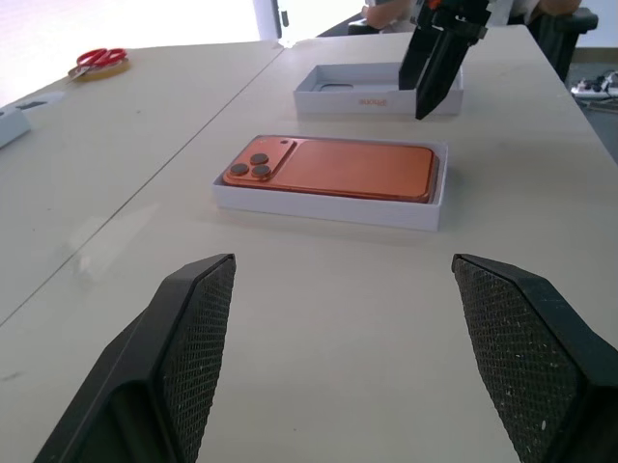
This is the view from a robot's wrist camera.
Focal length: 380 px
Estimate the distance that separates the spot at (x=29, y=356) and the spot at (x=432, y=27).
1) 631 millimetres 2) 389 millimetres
2
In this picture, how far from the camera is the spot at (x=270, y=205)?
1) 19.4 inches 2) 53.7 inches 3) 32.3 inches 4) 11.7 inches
4
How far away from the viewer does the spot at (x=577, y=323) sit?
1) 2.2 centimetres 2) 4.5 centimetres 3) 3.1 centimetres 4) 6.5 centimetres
4
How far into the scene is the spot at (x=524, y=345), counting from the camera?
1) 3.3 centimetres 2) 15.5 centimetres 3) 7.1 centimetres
3
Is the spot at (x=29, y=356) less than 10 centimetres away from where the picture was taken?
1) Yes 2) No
2
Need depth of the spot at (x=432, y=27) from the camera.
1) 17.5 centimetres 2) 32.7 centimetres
2
